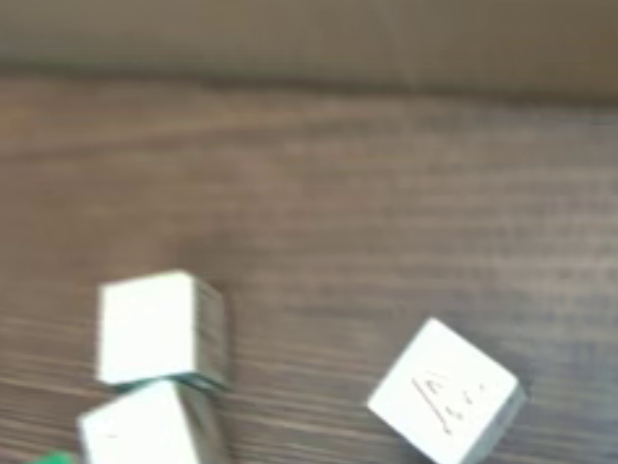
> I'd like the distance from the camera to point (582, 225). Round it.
26 centimetres.
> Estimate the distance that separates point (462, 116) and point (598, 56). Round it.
5 centimetres.
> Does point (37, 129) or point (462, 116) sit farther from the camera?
Point (37, 129).
